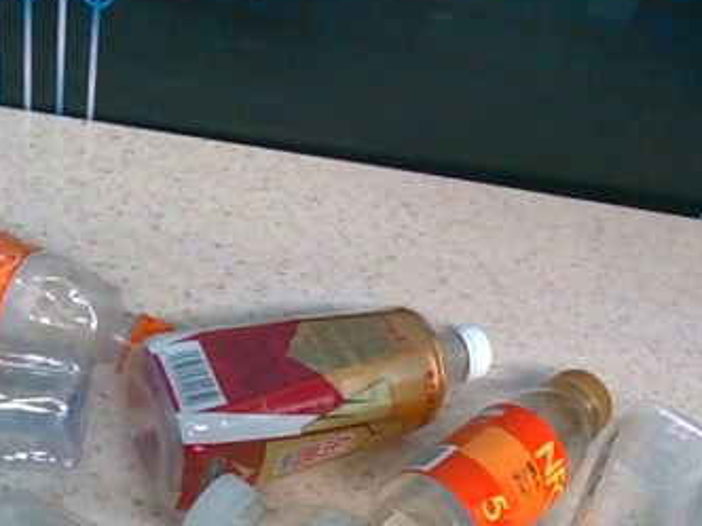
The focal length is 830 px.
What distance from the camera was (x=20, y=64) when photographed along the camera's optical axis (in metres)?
0.530

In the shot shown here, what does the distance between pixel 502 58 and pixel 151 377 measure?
34.8 cm

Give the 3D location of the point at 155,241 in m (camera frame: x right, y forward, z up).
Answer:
(-0.112, 0.492, 0.011)

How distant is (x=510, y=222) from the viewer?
23.69 inches

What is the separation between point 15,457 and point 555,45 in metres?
0.423

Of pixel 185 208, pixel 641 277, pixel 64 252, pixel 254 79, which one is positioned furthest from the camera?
pixel 641 277

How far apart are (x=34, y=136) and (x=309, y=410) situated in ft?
0.932

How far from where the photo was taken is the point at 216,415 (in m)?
0.336

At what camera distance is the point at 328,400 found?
36.2 centimetres

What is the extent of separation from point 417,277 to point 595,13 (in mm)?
218

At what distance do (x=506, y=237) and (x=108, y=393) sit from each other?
0.303 meters

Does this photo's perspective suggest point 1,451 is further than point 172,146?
No

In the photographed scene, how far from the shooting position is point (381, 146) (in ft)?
1.989

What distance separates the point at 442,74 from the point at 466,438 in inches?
11.46

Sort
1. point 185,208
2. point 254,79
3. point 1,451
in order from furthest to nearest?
point 254,79 → point 185,208 → point 1,451

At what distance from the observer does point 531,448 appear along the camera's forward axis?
0.371 metres

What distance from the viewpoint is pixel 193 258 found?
1.604 ft

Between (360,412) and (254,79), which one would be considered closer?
(360,412)

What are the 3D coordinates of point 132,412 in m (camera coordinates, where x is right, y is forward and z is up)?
(-0.097, 0.376, -0.068)

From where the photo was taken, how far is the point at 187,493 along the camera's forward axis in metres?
0.347

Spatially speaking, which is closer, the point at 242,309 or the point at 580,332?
the point at 242,309

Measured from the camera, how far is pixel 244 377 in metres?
0.352

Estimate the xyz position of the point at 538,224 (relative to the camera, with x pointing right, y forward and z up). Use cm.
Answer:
(14.1, 60.9, 2.8)
